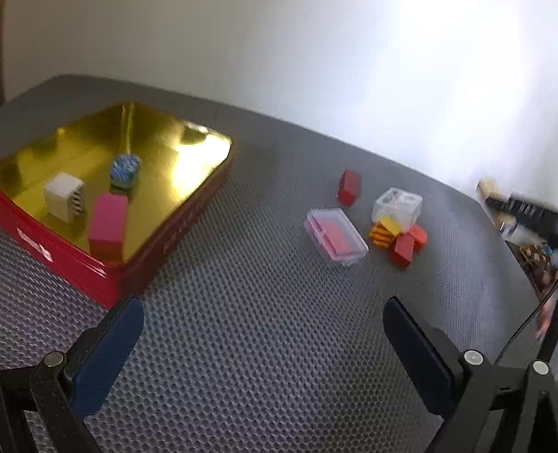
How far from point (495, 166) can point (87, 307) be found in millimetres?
945

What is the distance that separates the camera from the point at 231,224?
0.332 m

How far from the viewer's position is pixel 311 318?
279 millimetres

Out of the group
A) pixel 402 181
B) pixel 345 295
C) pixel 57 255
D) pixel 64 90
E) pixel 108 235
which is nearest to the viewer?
pixel 57 255

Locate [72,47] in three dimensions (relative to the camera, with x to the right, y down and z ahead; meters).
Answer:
(-0.519, -0.446, 0.469)

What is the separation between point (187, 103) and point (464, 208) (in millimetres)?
758

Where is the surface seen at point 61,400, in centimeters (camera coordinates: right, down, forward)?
(-5.0, 4.2, 4.3)

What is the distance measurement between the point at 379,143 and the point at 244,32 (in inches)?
15.82

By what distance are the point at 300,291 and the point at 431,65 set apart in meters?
0.575

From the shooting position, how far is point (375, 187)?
54.1cm

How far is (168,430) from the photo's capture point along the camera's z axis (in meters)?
0.157

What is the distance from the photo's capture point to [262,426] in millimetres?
184

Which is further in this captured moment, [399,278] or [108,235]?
[399,278]

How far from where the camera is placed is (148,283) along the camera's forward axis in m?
0.235

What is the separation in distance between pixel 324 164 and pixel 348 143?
0.164 meters

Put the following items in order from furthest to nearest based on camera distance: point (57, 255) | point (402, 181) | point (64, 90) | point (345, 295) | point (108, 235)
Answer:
1. point (402, 181)
2. point (64, 90)
3. point (345, 295)
4. point (108, 235)
5. point (57, 255)

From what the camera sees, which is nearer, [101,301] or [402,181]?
[101,301]

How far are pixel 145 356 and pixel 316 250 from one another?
235mm

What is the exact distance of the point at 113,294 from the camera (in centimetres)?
18.6

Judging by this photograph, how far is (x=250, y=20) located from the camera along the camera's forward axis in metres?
0.470

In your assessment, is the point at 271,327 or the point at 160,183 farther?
the point at 160,183

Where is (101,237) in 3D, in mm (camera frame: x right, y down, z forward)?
(-159, 12, 222)

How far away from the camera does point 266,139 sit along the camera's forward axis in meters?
0.526
